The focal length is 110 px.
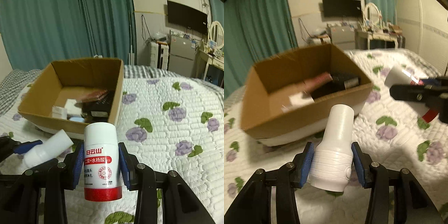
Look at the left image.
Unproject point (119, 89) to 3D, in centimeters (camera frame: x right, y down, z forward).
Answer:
(1.6, -4.7, 22.4)

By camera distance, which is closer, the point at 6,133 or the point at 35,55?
the point at 6,133

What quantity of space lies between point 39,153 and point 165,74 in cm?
44.7

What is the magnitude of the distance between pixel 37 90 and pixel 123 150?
27.5 cm

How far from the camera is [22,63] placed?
31.69 inches

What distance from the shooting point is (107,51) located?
1972 mm

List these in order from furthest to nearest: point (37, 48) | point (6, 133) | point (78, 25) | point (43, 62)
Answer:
point (78, 25)
point (43, 62)
point (37, 48)
point (6, 133)

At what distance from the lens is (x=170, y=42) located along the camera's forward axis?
3.825 ft

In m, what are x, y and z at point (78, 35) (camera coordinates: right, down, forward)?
(-0.539, -1.328, 1.518)

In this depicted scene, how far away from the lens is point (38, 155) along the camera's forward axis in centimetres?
13.9

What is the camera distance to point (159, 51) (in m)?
1.279

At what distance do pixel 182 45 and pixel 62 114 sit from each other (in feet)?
5.546

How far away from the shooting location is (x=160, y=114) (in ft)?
0.850

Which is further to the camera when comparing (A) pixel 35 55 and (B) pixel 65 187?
(A) pixel 35 55

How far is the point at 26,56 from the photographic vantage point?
32.33 inches

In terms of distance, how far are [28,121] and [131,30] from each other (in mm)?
2033

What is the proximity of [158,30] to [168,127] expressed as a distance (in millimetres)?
1891

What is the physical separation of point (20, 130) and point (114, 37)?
2.081 metres

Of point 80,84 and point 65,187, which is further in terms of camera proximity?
point 80,84

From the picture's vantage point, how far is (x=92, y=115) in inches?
7.90

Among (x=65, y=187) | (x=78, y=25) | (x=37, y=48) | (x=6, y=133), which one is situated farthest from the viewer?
(x=78, y=25)

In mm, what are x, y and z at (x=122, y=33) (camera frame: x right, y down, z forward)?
(223, -1422, 1659)

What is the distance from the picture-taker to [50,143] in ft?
0.512
